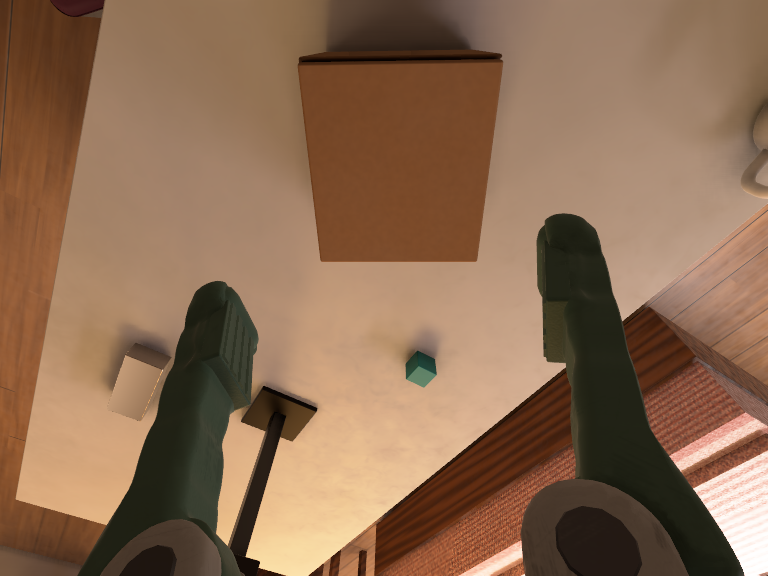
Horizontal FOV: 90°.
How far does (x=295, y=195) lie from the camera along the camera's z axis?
411 mm

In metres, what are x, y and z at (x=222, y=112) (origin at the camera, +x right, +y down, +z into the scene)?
(-0.154, -0.167, 0.368)

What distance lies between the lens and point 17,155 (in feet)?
4.082

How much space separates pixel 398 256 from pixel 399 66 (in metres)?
0.135

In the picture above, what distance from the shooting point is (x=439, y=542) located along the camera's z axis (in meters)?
1.839

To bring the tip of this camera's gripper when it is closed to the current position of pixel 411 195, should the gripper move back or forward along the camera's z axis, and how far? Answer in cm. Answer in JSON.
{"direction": "forward", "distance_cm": 15.2}

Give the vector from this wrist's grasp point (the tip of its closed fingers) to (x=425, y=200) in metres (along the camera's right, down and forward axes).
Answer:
(0.031, -0.064, 0.154)

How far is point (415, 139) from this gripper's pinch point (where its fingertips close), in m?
0.166

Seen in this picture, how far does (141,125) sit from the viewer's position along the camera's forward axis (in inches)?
14.82

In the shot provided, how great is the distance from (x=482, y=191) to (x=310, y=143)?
0.421ft

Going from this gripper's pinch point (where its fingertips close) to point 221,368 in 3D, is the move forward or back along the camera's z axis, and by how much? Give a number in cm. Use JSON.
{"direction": "back", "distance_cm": 2.9}

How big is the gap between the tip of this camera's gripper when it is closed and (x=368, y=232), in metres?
0.175

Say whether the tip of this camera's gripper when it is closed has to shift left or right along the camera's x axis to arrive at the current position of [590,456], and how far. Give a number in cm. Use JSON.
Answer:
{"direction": "right", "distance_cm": 3.2}

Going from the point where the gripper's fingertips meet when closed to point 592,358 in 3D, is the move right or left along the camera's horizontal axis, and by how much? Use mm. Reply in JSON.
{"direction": "right", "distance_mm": 41}

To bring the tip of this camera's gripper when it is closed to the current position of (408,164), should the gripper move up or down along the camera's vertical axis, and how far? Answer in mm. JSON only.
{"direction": "up", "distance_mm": 87}

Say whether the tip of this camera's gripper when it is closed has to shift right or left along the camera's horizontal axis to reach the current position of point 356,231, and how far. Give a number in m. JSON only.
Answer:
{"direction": "left", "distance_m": 0.022}

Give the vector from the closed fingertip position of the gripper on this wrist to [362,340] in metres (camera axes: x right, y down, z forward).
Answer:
(-0.029, 0.072, 0.382)

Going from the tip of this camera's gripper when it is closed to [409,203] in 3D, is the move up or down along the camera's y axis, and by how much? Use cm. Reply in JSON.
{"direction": "up", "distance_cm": 6.2}

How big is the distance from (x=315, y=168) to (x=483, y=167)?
0.120 metres

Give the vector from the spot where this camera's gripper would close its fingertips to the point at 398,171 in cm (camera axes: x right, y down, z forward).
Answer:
(1.0, -8.3, 14.3)
